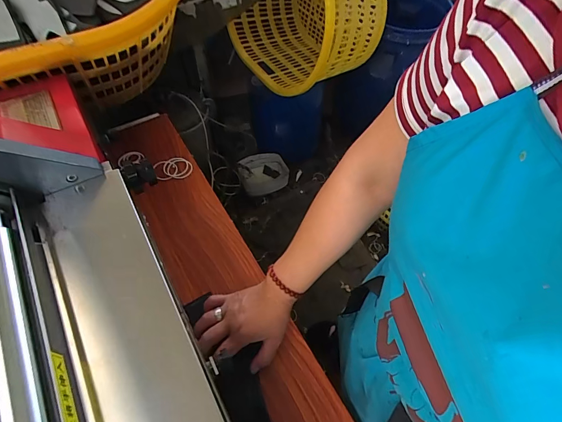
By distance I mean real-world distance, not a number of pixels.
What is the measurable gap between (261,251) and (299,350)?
0.85 m

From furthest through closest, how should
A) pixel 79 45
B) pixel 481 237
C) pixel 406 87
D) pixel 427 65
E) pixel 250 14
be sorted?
pixel 250 14
pixel 79 45
pixel 406 87
pixel 427 65
pixel 481 237

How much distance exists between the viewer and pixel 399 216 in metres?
0.26

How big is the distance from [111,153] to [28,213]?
330 millimetres

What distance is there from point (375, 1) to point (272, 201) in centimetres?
80.4

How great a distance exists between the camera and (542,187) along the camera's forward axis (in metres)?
0.17

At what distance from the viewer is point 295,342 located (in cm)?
51.5

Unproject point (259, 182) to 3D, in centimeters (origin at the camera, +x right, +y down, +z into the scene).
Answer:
(-8.9, -12.0, 147.9)

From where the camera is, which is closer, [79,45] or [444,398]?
[444,398]

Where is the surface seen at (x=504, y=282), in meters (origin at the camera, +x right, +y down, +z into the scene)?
(0.104, 0.033, 0.163)

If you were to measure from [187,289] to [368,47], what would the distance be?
0.96 metres

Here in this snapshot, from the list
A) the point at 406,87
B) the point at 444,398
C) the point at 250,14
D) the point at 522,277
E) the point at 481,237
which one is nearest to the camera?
the point at 522,277

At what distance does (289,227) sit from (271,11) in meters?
0.86

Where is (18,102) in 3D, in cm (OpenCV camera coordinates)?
(-36.6, -15.2, 48.8)

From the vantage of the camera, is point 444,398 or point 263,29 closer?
point 444,398

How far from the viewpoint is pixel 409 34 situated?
1.19 metres

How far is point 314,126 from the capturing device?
5.279 ft

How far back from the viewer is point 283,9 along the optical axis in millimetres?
1415

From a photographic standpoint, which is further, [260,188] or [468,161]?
[260,188]

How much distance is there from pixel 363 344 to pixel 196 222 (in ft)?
1.16

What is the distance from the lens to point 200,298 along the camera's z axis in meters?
0.55

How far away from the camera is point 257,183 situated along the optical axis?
1.47 meters

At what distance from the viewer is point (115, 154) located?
701mm
